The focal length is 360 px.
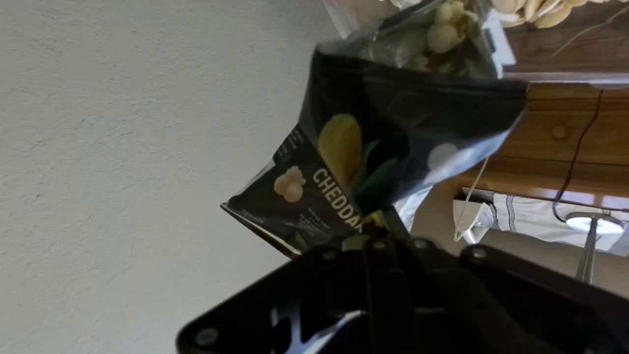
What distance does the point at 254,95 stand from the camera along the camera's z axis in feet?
2.29

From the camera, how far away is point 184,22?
0.58 m

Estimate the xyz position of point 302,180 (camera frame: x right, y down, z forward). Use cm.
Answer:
(-0.6, 0.0, 15.7)

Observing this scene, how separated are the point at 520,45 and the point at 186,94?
0.52 meters

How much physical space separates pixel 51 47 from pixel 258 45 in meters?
0.34

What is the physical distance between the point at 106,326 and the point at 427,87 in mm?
598

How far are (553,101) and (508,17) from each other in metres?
0.98

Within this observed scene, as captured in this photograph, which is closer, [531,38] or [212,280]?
[531,38]

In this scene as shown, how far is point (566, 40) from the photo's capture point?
0.659 feet

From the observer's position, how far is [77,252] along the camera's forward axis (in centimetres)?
50.5

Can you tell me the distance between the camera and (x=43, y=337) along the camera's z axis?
1.573 feet

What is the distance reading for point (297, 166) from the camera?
0.16 metres

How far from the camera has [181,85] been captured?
23.32 inches

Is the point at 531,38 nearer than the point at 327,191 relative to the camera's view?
No

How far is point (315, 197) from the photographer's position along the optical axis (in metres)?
0.16

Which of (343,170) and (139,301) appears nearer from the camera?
(343,170)

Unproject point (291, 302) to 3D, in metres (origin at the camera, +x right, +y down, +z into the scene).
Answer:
(-0.007, 0.034, 0.099)
